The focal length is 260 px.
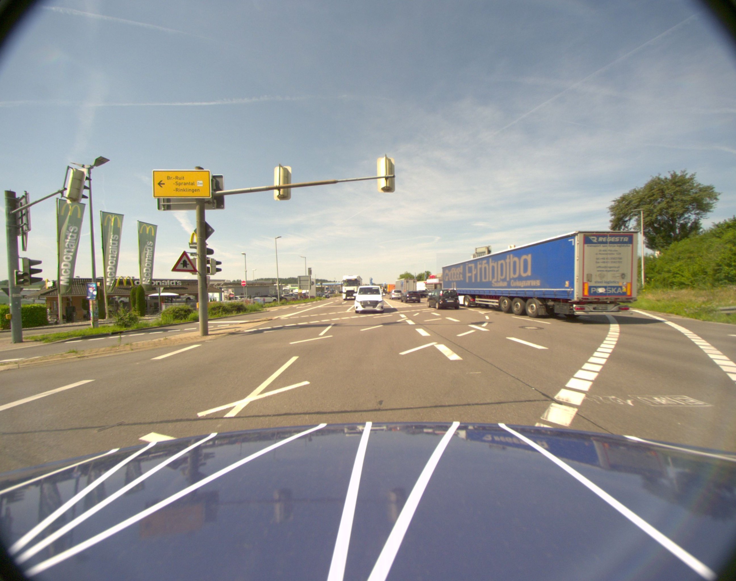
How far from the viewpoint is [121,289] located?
95.6 ft

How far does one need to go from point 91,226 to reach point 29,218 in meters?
2.94

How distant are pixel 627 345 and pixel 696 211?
44449mm

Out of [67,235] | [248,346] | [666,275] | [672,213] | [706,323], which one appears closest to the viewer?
[248,346]

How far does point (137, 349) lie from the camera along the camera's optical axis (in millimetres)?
8419

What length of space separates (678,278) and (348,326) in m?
29.2

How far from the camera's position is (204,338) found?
30.9 ft

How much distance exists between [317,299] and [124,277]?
77.0 feet

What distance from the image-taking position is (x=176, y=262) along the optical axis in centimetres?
877

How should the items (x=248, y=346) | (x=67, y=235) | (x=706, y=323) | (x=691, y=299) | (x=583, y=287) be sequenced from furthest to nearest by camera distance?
(x=67, y=235) → (x=691, y=299) → (x=706, y=323) → (x=583, y=287) → (x=248, y=346)

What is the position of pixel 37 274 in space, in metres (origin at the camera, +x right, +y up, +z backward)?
(-14.02, 0.79, -10.91)

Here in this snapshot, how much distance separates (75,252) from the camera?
18707 millimetres

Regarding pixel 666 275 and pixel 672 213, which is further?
pixel 672 213

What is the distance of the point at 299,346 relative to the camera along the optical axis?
794 centimetres

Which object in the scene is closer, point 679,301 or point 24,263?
point 24,263

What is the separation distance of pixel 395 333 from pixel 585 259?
8214 millimetres

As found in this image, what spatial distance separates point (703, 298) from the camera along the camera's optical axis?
16611 mm

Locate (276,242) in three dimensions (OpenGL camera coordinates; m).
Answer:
(-11.92, 6.54, -33.30)

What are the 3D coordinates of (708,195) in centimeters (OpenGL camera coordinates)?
(4355, 1263, -3317)

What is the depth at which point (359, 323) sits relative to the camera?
41.9 ft

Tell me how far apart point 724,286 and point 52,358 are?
1466 inches

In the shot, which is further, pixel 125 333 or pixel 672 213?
pixel 672 213

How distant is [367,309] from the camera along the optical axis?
16549 mm
